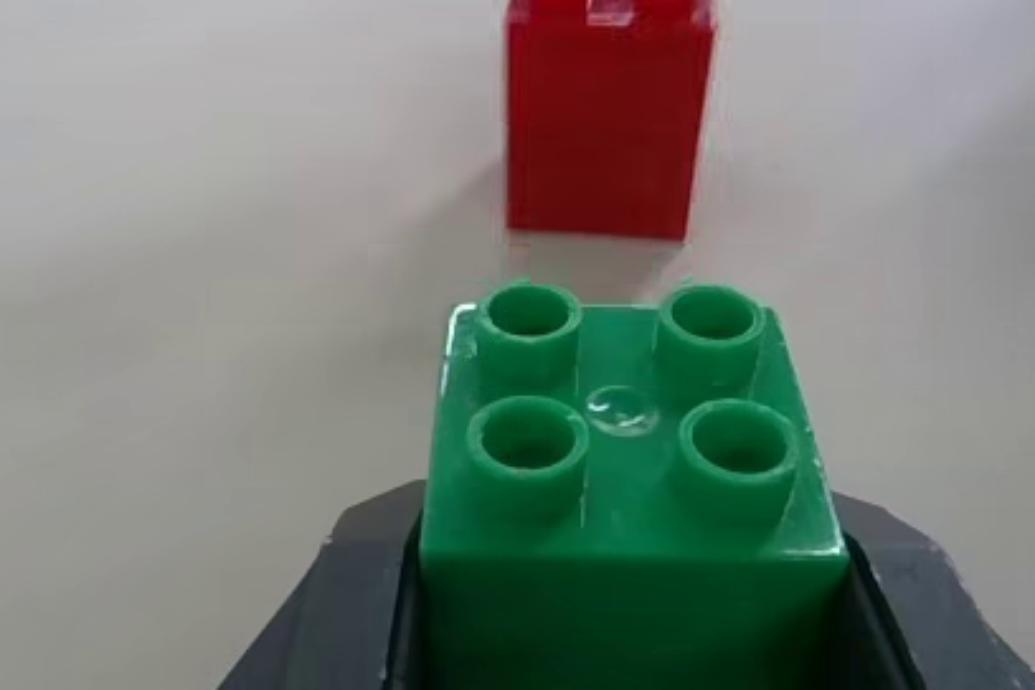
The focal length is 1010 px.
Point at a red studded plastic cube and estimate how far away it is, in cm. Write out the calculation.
Pixel: (602, 84)
Edges: (504, 78), (710, 83)
Apparent size = sqrt((710 - 504)^2 + (83 - 78)^2) = 206 px
True size ≈ 3.3 cm
Depth = focal length * true size / apparent size = 1010 * 3.3 / 206 = 16.2 cm
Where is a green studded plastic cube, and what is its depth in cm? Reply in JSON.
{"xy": [632, 577], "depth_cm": 7.6}
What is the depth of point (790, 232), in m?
0.180
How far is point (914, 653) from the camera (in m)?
0.067
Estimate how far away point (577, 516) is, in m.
0.078
